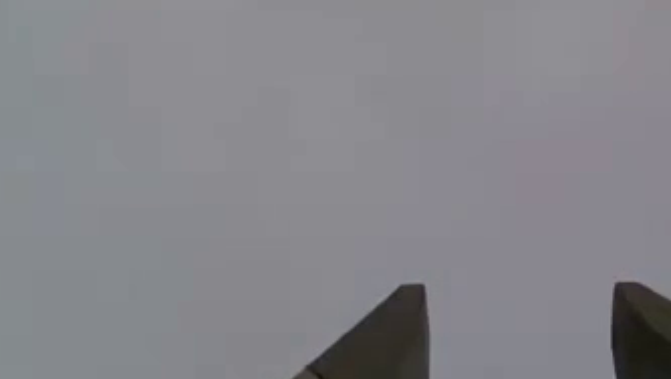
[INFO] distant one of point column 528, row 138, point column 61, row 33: point column 61, row 33
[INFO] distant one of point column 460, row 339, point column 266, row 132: point column 266, row 132
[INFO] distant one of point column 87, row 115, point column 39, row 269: point column 87, row 115
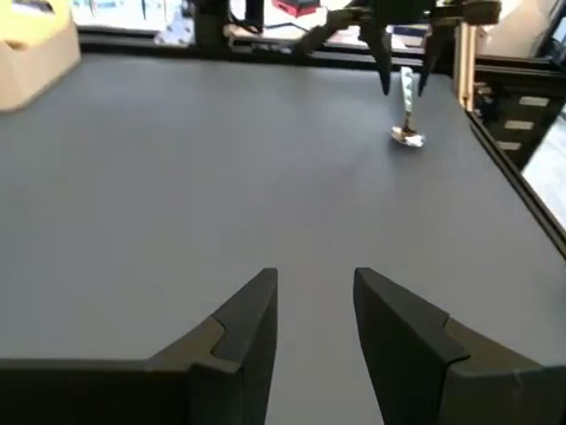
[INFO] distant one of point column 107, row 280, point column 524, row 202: point column 524, row 202
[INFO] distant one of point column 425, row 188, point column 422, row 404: point column 425, row 188
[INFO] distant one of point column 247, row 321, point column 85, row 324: point column 85, row 324
